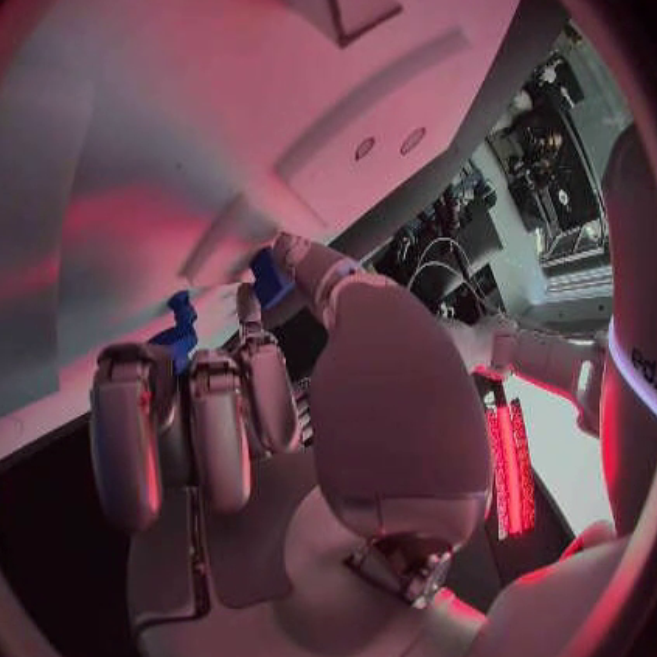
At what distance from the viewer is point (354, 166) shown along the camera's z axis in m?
0.108

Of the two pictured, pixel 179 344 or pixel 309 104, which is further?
pixel 179 344

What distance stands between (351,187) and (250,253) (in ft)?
0.251

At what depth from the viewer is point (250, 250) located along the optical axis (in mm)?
116

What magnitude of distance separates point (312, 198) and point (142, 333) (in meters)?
0.130

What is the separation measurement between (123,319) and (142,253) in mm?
43

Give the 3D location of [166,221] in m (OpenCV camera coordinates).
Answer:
(-0.061, -0.033, 0.061)

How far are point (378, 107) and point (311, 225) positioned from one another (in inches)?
3.61

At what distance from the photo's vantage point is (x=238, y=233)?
9.2 cm

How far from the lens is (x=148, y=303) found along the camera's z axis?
3.45 inches

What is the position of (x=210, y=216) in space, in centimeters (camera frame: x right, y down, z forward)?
(-5.1, -4.0, 7.8)

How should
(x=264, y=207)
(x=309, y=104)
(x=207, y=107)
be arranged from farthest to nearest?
(x=264, y=207) → (x=309, y=104) → (x=207, y=107)

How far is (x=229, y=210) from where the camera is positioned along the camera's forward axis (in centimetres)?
8.1

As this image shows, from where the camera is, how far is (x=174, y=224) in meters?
0.065

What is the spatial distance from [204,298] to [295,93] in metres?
0.127

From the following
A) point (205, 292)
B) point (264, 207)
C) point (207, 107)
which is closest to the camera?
point (207, 107)

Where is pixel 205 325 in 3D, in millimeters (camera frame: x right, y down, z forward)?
(-120, -3, 184)

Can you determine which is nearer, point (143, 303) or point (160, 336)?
point (143, 303)

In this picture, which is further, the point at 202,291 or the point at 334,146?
the point at 202,291

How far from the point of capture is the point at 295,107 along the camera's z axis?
60mm

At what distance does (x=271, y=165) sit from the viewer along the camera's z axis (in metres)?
0.078

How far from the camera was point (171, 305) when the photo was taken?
0.104m

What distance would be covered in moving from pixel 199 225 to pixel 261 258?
0.154 feet
